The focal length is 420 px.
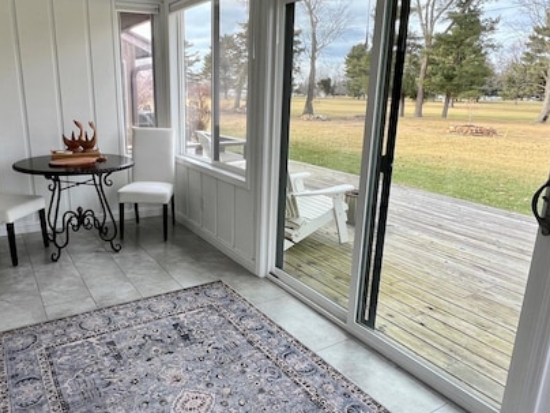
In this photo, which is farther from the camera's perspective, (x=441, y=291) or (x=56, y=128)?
(x=56, y=128)

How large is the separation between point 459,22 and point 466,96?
32 centimetres

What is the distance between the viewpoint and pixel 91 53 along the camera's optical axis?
3.90m

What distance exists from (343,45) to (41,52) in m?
2.84

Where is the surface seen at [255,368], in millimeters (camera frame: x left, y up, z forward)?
(109, -822, 2161)

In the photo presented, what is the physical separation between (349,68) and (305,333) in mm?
1550

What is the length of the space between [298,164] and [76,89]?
2.42 meters

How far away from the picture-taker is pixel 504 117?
73.0 inches

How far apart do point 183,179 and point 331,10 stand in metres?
2.34

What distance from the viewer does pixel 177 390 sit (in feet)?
6.49

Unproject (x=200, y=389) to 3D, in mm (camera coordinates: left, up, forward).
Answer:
(360, -866, 1996)

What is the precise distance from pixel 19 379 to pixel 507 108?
2534mm

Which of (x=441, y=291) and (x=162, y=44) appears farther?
(x=162, y=44)

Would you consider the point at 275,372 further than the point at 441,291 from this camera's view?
No

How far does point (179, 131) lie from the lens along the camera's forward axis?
433cm

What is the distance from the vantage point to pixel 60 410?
1.79 m

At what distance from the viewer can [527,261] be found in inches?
84.1

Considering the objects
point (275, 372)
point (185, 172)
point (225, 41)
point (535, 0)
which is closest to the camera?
point (535, 0)

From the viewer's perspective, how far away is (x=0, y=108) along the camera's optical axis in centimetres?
357

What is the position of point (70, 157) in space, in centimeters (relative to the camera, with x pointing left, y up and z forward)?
(172, 41, 337)

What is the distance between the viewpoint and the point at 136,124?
4.39m

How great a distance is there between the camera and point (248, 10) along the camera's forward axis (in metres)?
3.07

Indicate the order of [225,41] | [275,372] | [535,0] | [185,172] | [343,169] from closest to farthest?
[535,0] < [275,372] < [343,169] < [225,41] < [185,172]
